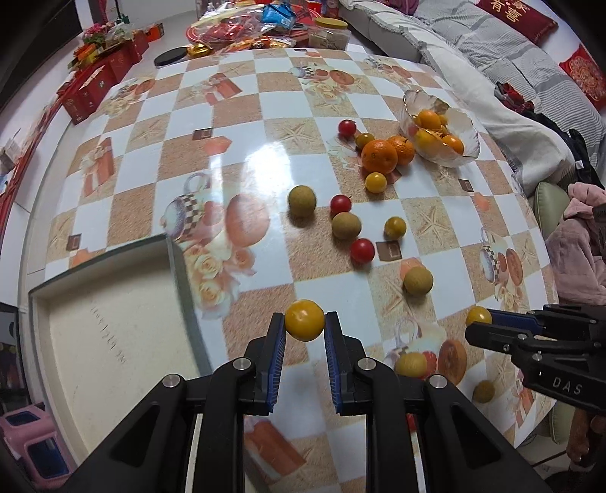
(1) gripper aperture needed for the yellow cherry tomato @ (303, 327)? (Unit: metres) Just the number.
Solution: 0.020
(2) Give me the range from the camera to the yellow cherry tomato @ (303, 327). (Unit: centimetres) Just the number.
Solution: 11.1
